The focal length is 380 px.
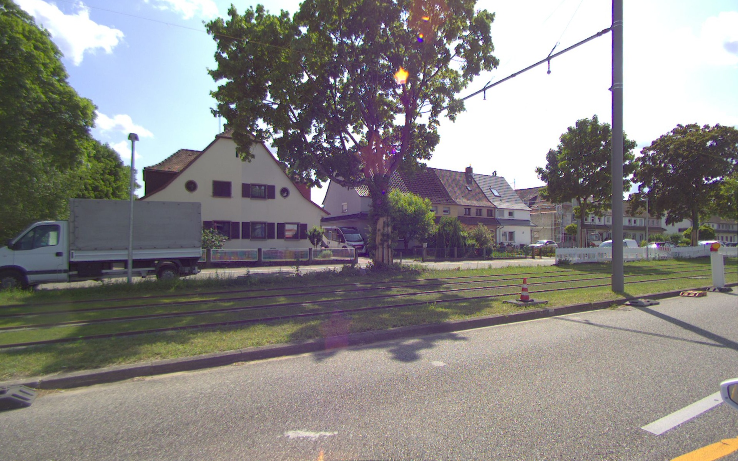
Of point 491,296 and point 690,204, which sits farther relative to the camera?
point 690,204

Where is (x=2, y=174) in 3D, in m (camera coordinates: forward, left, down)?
(16.55, 16.14, -2.48)

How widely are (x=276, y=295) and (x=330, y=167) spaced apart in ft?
26.7

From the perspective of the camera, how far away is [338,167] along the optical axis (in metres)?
16.2

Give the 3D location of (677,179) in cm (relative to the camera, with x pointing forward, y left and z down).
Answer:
(3291, -2662, -447)

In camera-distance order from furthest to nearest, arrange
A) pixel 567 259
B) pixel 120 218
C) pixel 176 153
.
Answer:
pixel 176 153
pixel 567 259
pixel 120 218

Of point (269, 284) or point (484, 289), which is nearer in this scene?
point (484, 289)

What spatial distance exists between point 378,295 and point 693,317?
6.74m

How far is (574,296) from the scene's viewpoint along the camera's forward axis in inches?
373

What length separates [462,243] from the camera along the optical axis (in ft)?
112

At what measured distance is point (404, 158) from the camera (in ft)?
62.4

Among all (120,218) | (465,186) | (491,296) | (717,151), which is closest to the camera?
(491,296)

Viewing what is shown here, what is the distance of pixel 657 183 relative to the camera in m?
35.9

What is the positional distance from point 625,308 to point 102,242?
48.6 feet

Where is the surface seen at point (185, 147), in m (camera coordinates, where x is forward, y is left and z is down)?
(29.64, 14.58, -6.48)

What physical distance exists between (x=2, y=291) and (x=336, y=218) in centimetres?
3170

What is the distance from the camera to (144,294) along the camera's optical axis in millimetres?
10151

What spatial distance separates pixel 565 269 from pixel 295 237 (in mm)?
19291

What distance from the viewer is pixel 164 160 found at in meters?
27.5

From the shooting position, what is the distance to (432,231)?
35.0 m

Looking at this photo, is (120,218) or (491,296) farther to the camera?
(120,218)

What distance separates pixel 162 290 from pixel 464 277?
1059 cm

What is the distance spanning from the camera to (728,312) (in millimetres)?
7834
